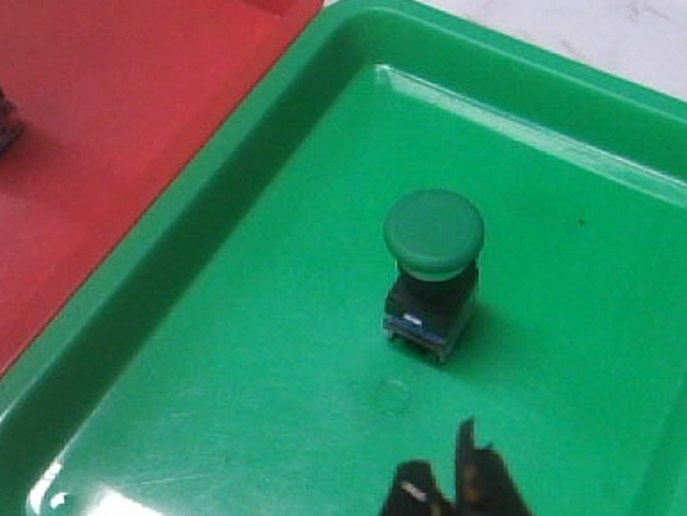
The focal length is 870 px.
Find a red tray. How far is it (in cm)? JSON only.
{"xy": [127, 15], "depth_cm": 48.3}
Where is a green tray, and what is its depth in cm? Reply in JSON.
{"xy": [166, 484], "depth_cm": 34.6}
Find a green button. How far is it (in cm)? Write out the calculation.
Position in the image: (435, 228)
Endpoints: (400, 200), (466, 266)
Apparent span = √((466 − 400)² + (266 − 200)²) = 93 px
True span ≈ 3.7 cm
Distance from the camera = focal length × true span / apparent span = 870 × 3.7 / 93 = 34.6 cm
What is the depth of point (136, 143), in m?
0.436
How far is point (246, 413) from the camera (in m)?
0.364
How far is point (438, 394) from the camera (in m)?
0.373
